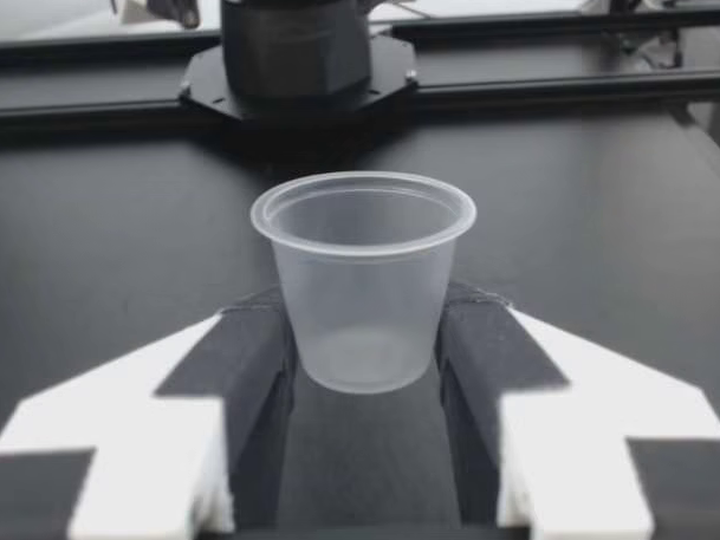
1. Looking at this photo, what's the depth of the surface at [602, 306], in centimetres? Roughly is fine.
approximately 40 centimetres
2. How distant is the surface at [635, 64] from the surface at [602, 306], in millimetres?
approximately 351 millimetres
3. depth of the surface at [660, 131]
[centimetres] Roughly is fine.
approximately 56 centimetres
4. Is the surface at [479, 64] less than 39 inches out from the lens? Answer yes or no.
yes
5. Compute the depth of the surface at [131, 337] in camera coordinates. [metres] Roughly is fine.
approximately 0.41 metres
